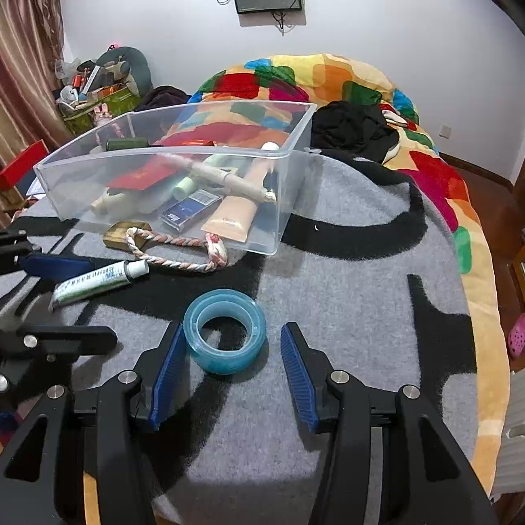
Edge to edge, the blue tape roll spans 3.7 centimeters.
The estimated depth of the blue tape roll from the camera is 12.2 centimeters.
